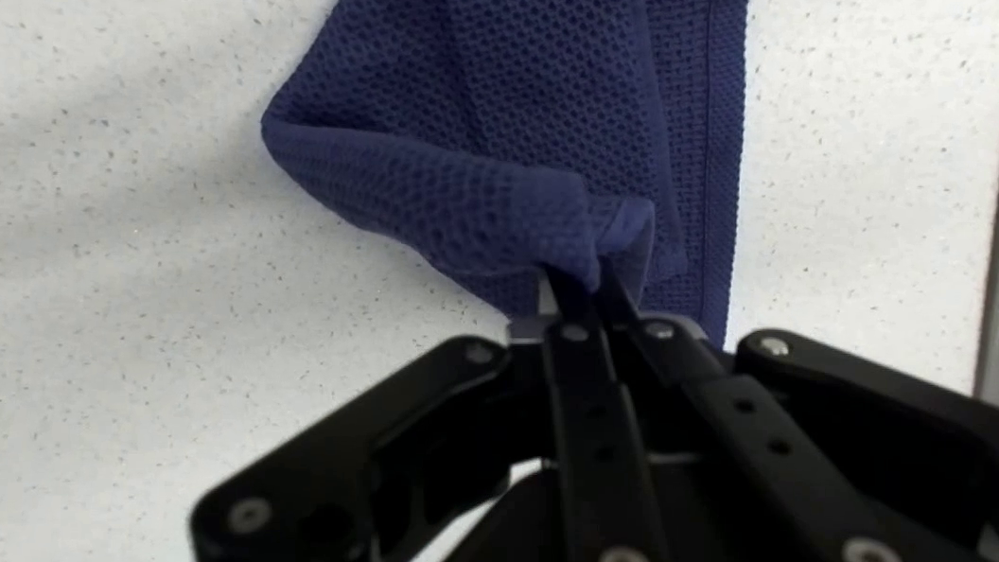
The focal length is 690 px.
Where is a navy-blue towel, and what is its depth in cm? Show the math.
Pixel: (503, 116)
Edges: (280, 88), (742, 120)
Apparent span = √((742 - 280)² + (120 - 88)²) = 463 px
True span ≈ 20.7 cm
Distance = focal length · true span / apparent span = 690 · 20.7 / 463 = 30.8 cm
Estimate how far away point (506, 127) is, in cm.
30.0
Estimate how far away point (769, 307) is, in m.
0.384
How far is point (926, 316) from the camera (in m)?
0.399
